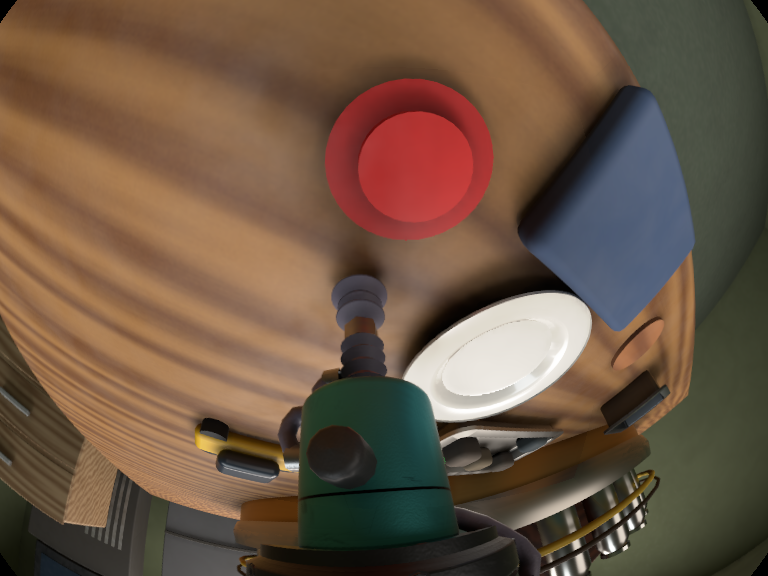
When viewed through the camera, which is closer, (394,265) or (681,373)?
(394,265)

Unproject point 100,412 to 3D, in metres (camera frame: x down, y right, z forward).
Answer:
(0.172, -0.392, 0.218)

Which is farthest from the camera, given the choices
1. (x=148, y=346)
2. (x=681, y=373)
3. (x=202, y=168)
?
(x=681, y=373)

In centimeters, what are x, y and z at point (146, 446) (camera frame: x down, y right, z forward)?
(25.3, -38.0, 28.3)

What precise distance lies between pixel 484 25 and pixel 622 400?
0.477 metres

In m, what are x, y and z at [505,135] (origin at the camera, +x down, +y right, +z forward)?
(-0.059, 0.047, 0.091)

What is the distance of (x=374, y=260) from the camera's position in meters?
0.122

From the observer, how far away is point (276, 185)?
96mm

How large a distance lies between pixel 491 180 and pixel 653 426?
4.452m

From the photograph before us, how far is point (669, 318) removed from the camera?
20.2cm

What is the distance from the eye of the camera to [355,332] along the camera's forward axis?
10.0 centimetres

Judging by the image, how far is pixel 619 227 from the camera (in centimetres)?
9.6

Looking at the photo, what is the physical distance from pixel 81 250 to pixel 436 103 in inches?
7.66

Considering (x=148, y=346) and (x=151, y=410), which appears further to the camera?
(x=151, y=410)

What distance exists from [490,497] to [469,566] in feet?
1.472

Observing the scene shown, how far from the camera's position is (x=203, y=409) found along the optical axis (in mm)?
196

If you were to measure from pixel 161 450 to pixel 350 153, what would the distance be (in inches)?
19.29

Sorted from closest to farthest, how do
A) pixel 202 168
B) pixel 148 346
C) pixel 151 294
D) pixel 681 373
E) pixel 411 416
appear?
pixel 411 416 → pixel 202 168 → pixel 151 294 → pixel 148 346 → pixel 681 373

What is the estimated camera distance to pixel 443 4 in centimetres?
5.9

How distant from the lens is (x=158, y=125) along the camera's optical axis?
0.071 meters

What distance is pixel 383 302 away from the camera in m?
0.125

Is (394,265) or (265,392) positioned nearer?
(394,265)

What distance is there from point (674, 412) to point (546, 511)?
158.88 inches
